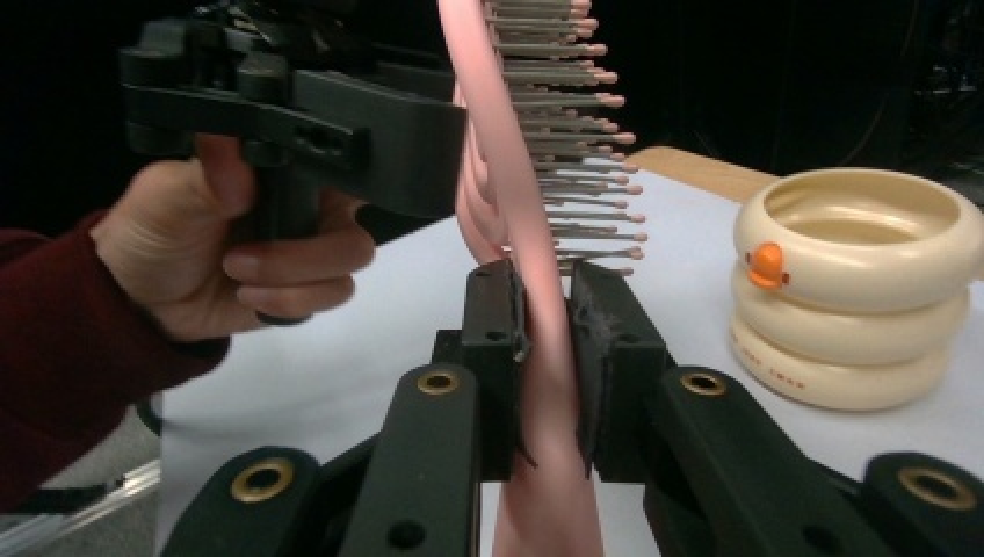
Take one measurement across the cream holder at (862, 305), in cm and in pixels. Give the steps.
True size ~ 12.5 cm
Edge pixels: (850, 409), (862, 170)
Size in pixels = sqrt((862 - 850)**2 + (409 - 170)**2) = 239 px
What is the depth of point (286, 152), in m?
0.156
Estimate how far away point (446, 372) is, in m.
0.073
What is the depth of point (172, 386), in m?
0.227
